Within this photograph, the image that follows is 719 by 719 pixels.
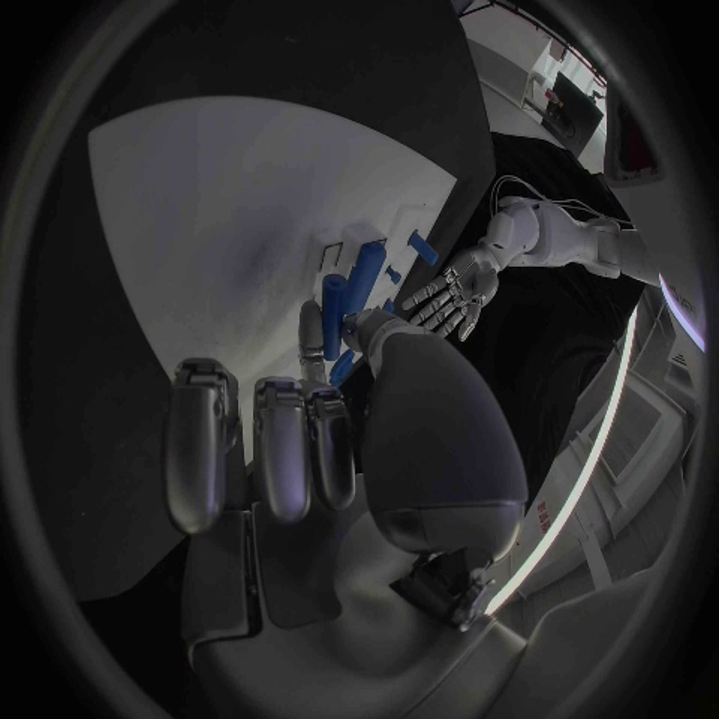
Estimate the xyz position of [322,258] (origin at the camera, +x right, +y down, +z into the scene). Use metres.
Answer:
(-0.026, -0.065, 0.154)

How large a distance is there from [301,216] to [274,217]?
2.1cm

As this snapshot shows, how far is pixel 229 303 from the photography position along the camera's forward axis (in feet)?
0.374

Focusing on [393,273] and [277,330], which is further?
[393,273]

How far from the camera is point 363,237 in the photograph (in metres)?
0.182

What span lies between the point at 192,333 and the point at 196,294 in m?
0.023

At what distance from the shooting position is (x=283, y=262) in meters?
0.131

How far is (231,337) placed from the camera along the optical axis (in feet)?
0.431

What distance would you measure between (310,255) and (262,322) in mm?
57

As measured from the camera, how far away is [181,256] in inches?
2.84

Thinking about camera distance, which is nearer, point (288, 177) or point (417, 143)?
point (288, 177)

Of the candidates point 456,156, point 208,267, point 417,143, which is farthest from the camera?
point 456,156

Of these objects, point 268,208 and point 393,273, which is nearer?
point 268,208

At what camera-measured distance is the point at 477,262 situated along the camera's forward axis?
32.0cm

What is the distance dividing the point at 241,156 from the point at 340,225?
0.308 feet

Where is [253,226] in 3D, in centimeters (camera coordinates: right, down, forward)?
(-5.7, -6.0, 9.7)

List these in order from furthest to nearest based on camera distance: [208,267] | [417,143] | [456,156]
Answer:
[456,156] → [417,143] → [208,267]

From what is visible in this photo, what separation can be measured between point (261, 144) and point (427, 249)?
221mm

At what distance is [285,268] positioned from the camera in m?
0.136

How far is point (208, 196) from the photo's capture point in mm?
67

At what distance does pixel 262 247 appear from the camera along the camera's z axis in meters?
0.110

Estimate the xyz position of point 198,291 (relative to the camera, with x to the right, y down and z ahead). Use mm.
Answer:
(-87, -30, 91)

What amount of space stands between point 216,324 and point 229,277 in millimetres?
28
